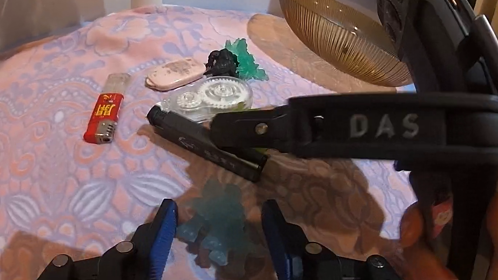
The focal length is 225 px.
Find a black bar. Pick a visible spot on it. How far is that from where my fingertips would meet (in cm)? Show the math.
Where the fingertips would meet: at (217, 205), depth ~ 13.1 cm
Black bar: at (206, 148), depth ~ 13.5 cm
Ahead = object depth - fingertip depth = 13.5 - 13.1 = 0.4 cm
Right of the fingertips ~ -0.7 cm
Down from the fingertips ~ -3.4 cm
Straight-line distance = sqrt(ahead**2 + right**2 + down**2) = sqrt(0.4**2 + (-0.7)**2 + (-3.4)**2) = 3.5 cm
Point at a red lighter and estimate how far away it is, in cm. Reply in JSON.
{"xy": [105, 116], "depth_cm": 14.9}
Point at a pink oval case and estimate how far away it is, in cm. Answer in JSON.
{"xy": [175, 73], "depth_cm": 18.9}
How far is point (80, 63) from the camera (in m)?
0.20
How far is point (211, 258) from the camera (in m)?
0.11
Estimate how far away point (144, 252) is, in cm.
7.7
